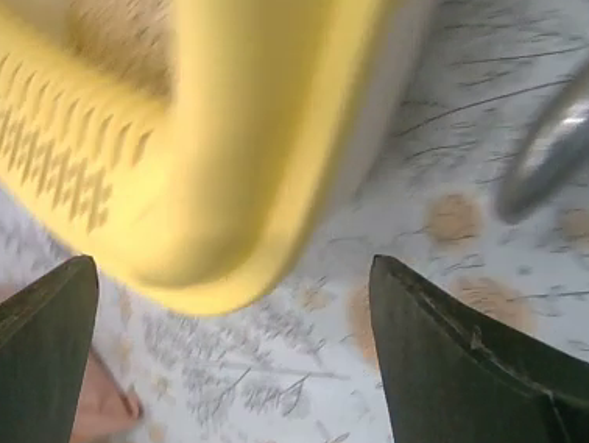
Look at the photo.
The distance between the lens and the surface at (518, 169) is 0.205 m.
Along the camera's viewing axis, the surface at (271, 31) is 0.151 m out.
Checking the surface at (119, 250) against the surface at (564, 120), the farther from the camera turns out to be the surface at (119, 250).
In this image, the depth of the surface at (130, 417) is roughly 0.412 m.
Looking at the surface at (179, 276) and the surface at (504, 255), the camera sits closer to the surface at (179, 276).
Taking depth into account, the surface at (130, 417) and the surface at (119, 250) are 0.230 m apart.
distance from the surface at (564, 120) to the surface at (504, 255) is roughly 0.064 m
